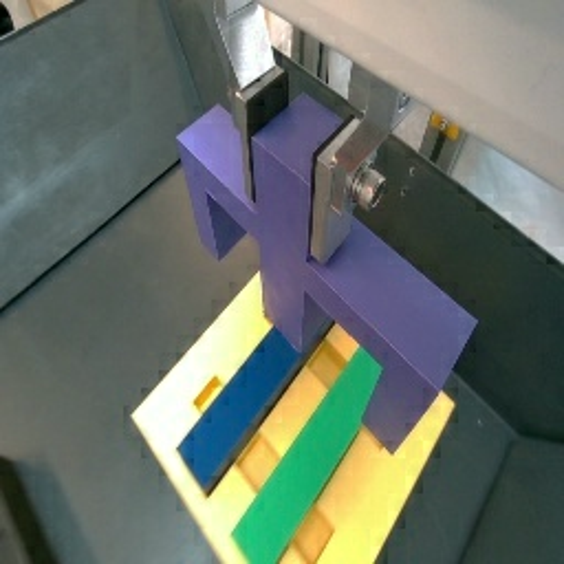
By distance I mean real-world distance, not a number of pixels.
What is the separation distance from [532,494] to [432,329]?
30.8 cm

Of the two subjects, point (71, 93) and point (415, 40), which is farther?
point (71, 93)

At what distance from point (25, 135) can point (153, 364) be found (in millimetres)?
285

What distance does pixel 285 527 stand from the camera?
27.6 centimetres

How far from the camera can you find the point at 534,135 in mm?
58

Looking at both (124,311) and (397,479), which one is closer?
(397,479)

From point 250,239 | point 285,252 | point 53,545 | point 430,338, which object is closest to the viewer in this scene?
point 430,338

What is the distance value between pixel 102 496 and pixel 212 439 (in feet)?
0.50

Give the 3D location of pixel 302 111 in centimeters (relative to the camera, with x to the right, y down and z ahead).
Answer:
(1.1, -5.3, 14.1)

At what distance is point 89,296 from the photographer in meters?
0.45

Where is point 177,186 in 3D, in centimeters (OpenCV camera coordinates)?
(-15.3, -11.1, 53.5)

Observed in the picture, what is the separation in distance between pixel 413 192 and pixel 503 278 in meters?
0.10

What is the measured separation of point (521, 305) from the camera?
314mm

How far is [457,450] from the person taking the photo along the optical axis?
0.38 m

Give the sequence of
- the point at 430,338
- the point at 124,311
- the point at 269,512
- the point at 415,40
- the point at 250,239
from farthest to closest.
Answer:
the point at 250,239 > the point at 124,311 > the point at 269,512 > the point at 430,338 > the point at 415,40

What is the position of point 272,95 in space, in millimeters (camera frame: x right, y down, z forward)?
(-1, -56, 137)

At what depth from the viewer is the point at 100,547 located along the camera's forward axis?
1.108 ft

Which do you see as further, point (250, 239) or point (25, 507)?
point (250, 239)

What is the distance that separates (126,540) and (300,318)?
0.952ft

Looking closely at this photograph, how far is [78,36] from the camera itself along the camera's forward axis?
47.0cm

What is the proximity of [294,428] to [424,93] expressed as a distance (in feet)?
0.97

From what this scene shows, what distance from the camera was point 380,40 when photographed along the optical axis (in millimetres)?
69

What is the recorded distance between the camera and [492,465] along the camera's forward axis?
37.1cm
